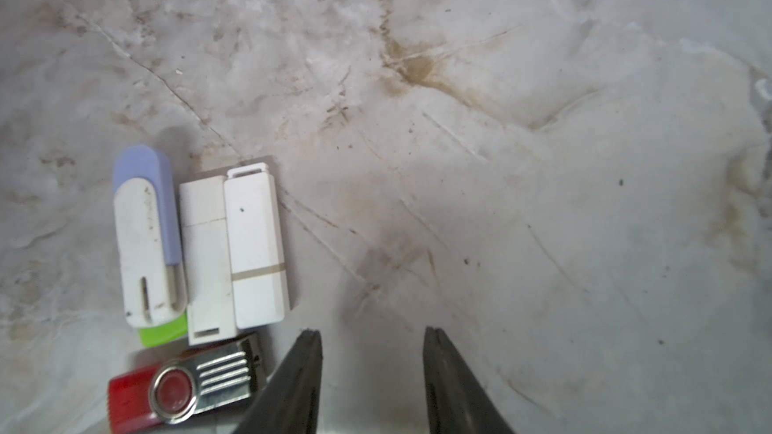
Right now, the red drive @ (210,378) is 5.9 centimetres from the gripper tips.
